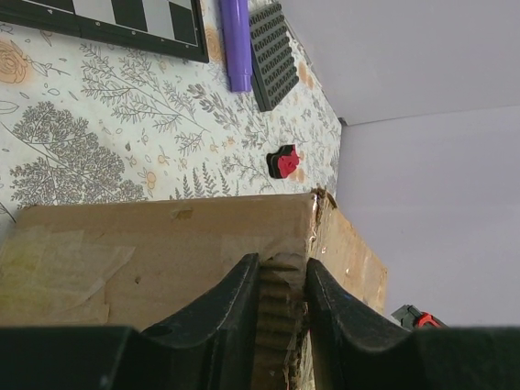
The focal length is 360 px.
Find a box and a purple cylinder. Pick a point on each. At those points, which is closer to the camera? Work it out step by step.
Box: at (121, 263), depth ~ 17.3 cm
Purple cylinder: at (237, 68), depth ~ 45.3 cm
Compare the depths: 17.3 < 45.3
Closer: box
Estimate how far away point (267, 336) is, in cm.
12.8
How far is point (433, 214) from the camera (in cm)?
80.6
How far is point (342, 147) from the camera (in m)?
0.96
